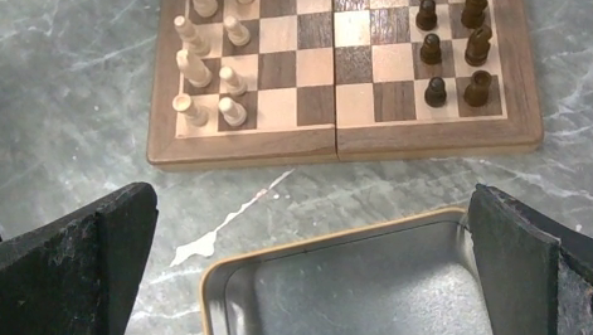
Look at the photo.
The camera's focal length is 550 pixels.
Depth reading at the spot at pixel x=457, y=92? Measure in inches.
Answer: 15
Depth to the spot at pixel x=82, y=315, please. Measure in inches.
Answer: 4
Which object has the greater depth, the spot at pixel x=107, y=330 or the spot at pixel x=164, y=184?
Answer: spot at pixel x=164, y=184
